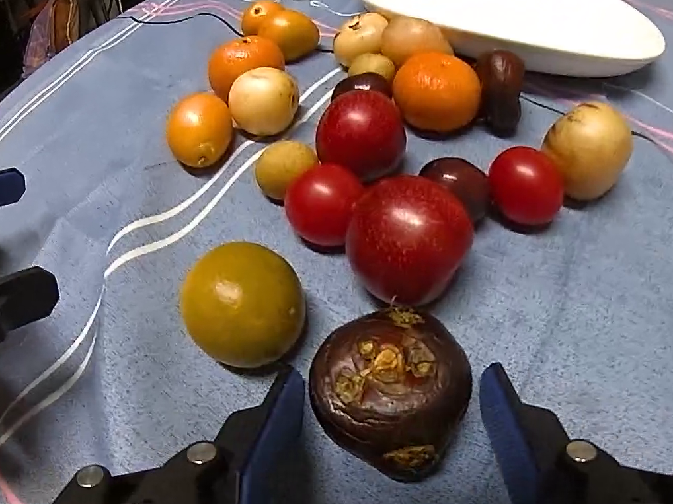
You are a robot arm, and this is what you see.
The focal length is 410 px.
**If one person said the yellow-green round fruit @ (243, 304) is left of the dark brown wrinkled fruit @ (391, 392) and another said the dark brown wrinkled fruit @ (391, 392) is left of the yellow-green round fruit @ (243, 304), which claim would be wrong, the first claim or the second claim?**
the second claim

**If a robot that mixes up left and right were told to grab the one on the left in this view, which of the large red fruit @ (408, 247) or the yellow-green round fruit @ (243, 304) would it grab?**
the large red fruit

